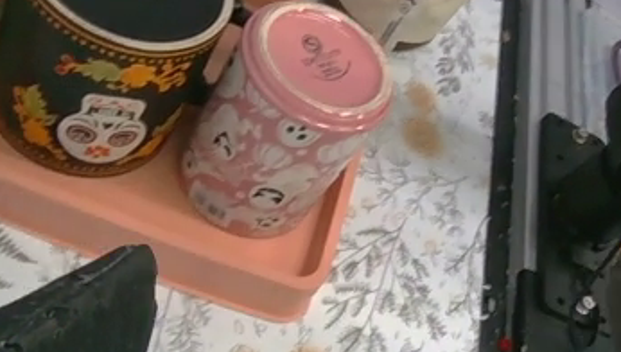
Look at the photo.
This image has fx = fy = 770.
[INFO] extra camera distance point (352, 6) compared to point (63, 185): 17.1cm
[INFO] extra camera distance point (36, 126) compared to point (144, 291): 26.0cm
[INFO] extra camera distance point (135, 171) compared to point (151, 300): 30.5cm
